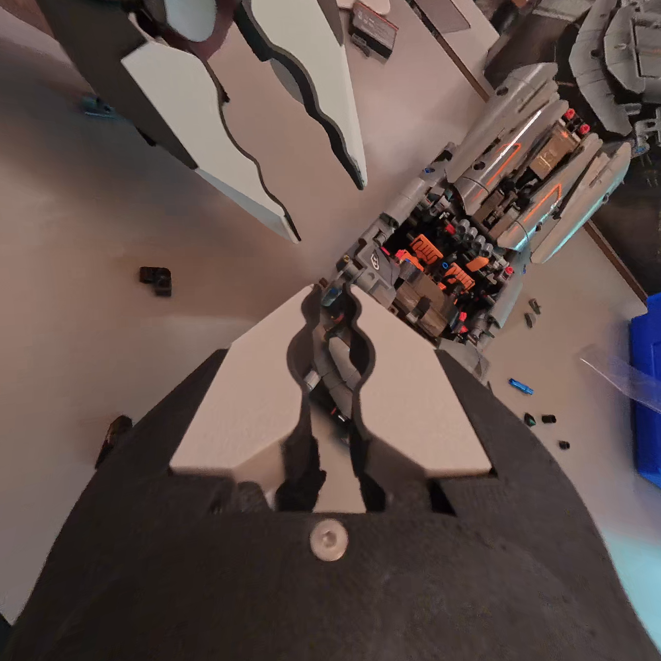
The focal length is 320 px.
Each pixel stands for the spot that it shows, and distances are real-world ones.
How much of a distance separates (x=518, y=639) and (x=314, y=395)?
165 mm

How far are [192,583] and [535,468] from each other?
0.207 ft

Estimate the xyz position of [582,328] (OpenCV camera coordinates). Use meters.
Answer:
(0.270, -0.004, 0.341)

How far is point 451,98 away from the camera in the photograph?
37.1 centimetres

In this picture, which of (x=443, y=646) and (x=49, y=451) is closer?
(x=443, y=646)

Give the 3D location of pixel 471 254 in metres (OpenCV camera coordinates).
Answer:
(0.103, -0.056, 0.229)

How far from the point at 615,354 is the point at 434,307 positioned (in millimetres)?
289

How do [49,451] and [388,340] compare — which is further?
[49,451]

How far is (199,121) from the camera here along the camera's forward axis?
12.7 cm

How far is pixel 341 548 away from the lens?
5.2cm

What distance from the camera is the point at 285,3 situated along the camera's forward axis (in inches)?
4.67

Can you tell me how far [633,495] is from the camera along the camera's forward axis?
0.298 m

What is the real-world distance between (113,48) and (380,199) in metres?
0.207

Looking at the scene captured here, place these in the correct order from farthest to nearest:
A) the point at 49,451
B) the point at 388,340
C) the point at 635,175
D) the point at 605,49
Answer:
the point at 635,175 > the point at 605,49 > the point at 49,451 > the point at 388,340

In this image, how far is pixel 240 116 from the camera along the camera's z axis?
9.48 inches

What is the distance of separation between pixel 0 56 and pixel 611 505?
545 mm

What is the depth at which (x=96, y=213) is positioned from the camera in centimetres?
18.1

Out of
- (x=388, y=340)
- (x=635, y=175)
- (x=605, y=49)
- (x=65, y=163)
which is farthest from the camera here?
(x=635, y=175)

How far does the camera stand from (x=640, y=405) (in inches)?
12.87

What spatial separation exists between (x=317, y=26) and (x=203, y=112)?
0.193 ft

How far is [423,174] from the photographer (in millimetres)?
244

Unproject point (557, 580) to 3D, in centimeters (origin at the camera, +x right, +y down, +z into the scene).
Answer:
(3.2, 3.5, 4.7)

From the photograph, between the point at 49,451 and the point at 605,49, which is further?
the point at 605,49
